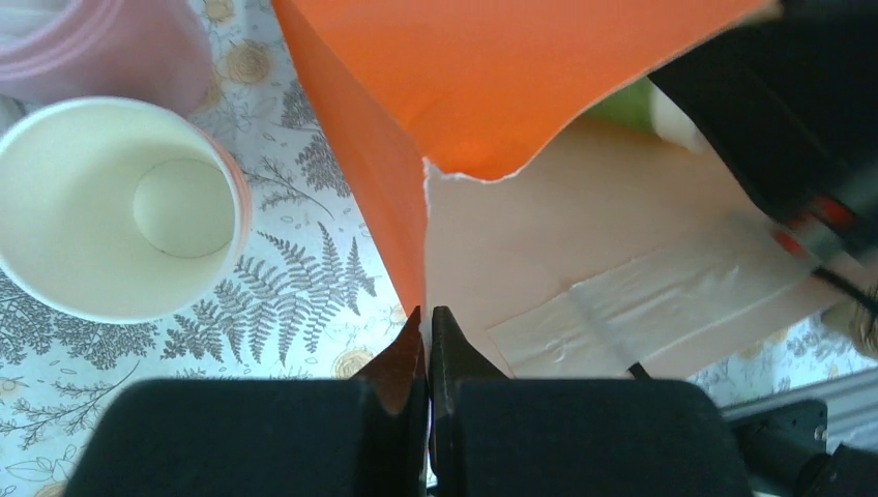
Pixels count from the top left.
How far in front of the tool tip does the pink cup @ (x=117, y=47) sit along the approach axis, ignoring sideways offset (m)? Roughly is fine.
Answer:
0.10 m
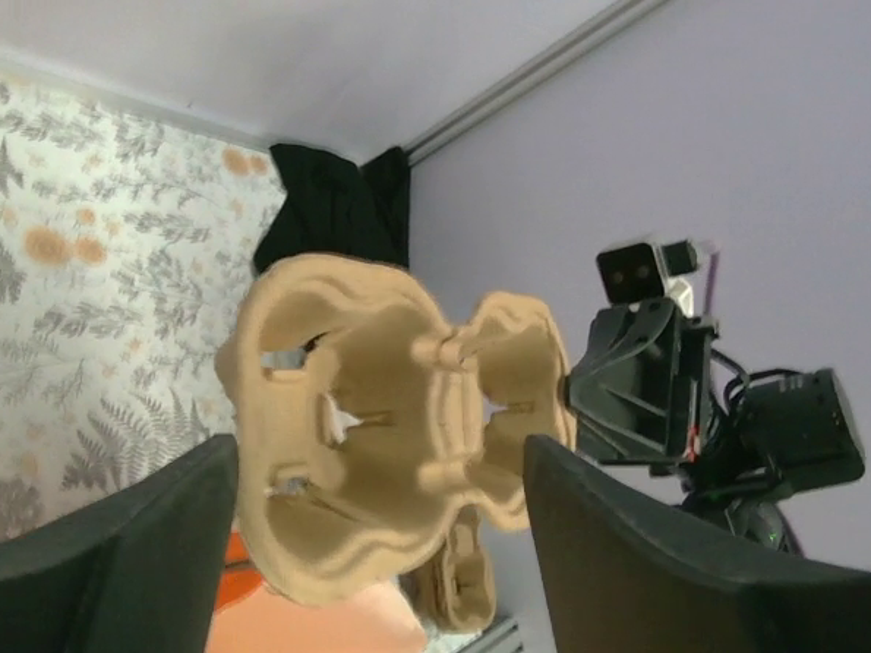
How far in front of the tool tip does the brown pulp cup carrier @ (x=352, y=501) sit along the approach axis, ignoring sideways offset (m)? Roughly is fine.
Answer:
0.02 m
